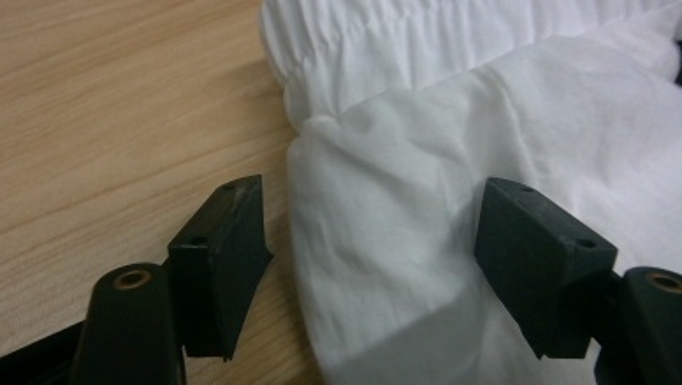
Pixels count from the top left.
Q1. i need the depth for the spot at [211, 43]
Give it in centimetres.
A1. About 14.2 cm.

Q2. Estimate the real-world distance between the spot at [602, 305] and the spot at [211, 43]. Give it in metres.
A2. About 0.143 m.

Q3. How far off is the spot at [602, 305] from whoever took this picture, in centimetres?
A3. About 6.9 cm.

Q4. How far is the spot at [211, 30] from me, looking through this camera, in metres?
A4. About 0.145 m.

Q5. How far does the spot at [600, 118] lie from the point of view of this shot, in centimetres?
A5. About 13.1 cm.

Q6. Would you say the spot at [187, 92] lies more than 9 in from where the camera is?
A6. No.

